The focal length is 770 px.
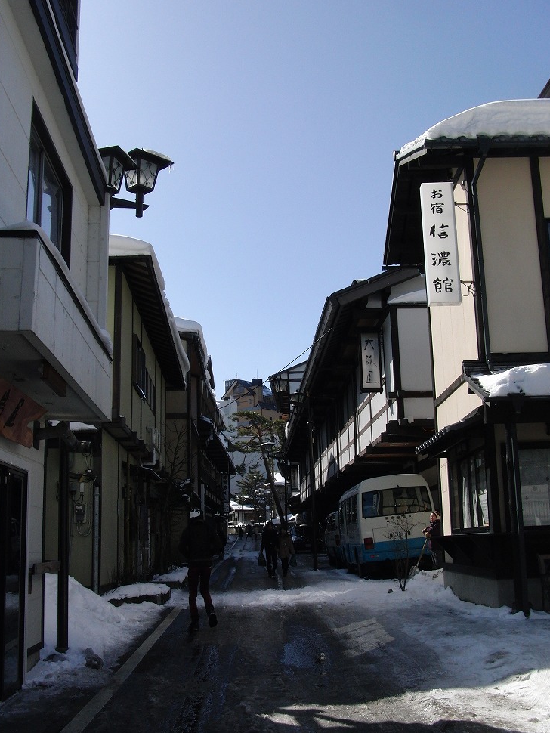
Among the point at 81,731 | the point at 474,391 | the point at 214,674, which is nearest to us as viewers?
the point at 81,731

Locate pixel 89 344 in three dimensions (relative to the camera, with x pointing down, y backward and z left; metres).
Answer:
(-0.23, -8.35, 2.01)

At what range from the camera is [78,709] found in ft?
21.4

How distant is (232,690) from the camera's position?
718 centimetres

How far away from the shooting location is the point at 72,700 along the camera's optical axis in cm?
684

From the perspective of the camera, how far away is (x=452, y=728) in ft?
18.5

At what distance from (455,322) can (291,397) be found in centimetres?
1828

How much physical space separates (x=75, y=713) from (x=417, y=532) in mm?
14669

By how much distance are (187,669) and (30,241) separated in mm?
4935

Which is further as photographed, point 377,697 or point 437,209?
point 437,209

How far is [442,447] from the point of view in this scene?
13829mm

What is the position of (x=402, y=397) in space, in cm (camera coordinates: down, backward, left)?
(80, -1966, -325)

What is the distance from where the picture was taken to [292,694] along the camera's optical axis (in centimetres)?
697

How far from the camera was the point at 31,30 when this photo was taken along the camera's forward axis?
292 inches

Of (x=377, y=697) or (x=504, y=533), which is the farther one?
(x=504, y=533)

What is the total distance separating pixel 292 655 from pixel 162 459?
63.6 feet

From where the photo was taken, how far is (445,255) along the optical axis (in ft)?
41.6

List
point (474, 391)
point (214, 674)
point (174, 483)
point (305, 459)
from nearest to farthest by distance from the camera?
point (214, 674), point (474, 391), point (174, 483), point (305, 459)

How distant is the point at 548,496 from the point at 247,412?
40953 millimetres

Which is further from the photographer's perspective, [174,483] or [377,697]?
[174,483]

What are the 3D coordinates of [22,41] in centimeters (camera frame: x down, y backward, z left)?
(-315, -748, 245)

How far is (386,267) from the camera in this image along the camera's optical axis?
55.2 ft

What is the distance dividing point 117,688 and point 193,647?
2443mm
